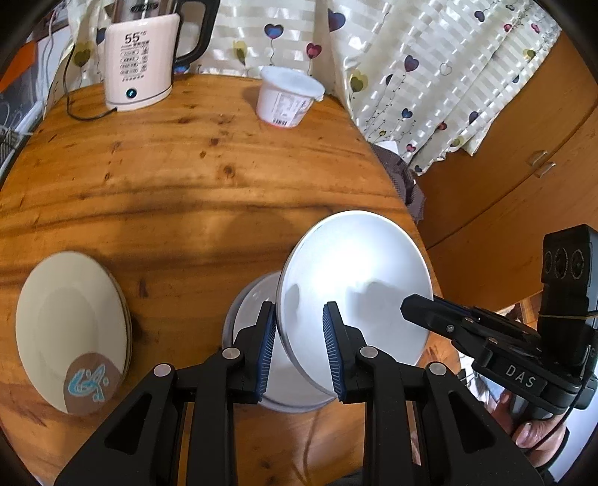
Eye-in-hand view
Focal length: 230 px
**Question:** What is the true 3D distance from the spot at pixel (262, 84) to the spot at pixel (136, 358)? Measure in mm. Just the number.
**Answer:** 423

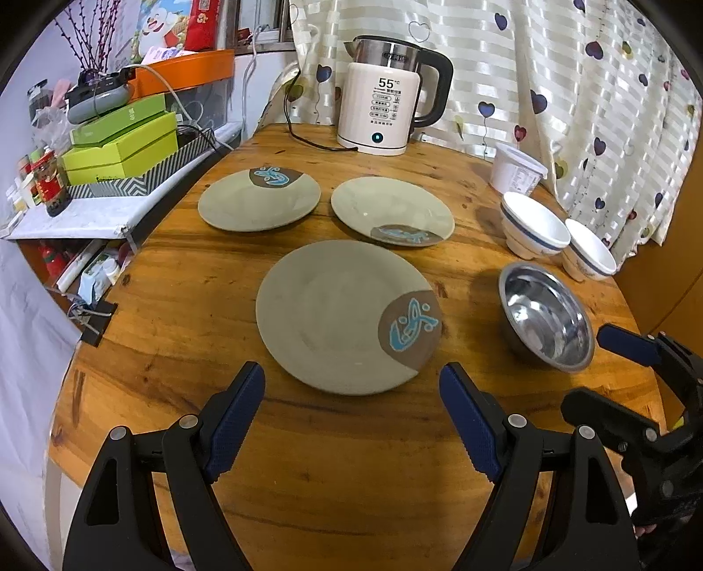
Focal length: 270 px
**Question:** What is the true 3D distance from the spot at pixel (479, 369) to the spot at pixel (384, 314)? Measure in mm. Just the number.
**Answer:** 96

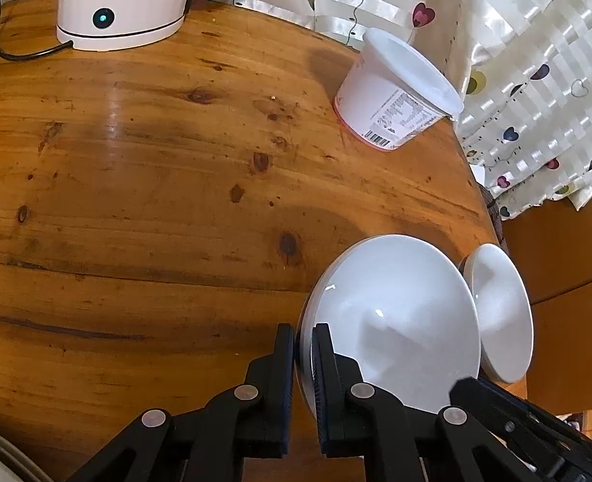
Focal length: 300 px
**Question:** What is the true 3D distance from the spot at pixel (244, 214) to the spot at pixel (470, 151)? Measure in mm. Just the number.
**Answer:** 793

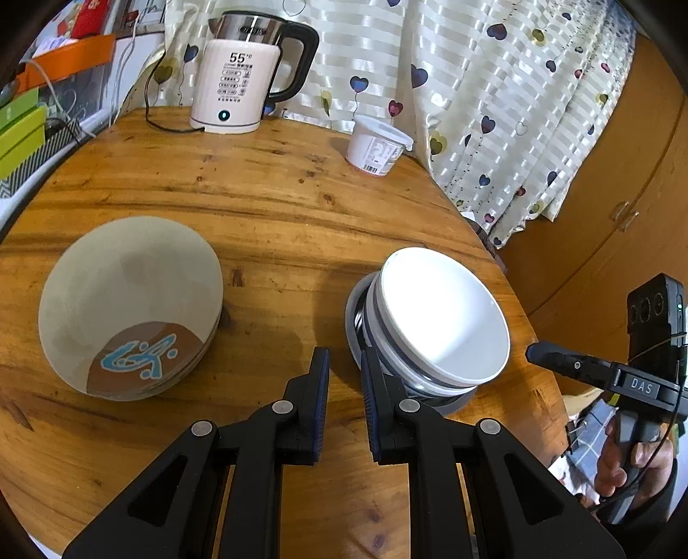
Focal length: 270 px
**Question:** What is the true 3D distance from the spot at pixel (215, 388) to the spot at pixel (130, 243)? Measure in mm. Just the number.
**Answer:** 132

